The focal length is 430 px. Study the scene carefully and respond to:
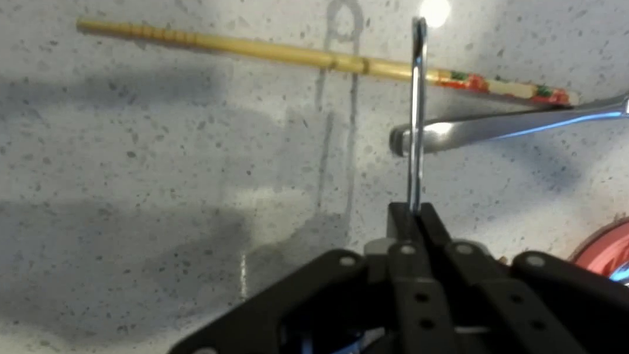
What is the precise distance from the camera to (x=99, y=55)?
0.581ft

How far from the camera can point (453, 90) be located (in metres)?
0.20

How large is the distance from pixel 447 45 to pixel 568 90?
2.82 inches

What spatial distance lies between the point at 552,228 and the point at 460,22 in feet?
0.46

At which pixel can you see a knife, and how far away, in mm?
(480, 131), 210 mm

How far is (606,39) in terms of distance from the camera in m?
0.20

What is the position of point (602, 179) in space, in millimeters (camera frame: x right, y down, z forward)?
(165, 1, 240)

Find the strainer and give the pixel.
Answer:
(418, 117)

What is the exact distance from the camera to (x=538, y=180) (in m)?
0.23

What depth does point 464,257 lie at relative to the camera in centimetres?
12.1

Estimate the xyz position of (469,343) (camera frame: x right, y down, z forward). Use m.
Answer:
(0.033, 0.035, 0.089)

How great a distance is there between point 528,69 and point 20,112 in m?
0.23

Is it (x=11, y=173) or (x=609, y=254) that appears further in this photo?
(x=609, y=254)

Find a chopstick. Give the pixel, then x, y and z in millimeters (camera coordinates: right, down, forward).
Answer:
(257, 50), at (-24, -53, 181)

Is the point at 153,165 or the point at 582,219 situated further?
the point at 582,219

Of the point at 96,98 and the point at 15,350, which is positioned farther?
the point at 15,350

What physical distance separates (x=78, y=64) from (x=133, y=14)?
0.100ft

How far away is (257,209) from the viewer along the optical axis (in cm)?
21.7

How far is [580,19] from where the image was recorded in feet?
0.65

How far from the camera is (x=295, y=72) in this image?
191 millimetres
